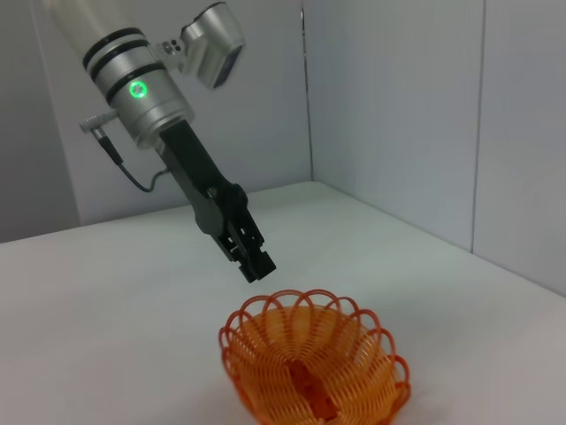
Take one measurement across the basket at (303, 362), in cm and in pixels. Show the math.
Actual size ≈ 13.7 cm
Edge pixels: (222, 357), (401, 357)
Size in the image = 401 - 222 = 179 px
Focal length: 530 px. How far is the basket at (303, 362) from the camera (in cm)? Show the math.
Depth = focal length * actual size / size in the image = 530 * 13.7 / 179 = 40.6 cm
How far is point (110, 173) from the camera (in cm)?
83.5
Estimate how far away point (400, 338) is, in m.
0.478
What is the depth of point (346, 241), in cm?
69.7
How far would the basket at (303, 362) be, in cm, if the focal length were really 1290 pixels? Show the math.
Depth = focal length * actual size / size in the image = 1290 * 13.7 / 179 = 98.7 cm
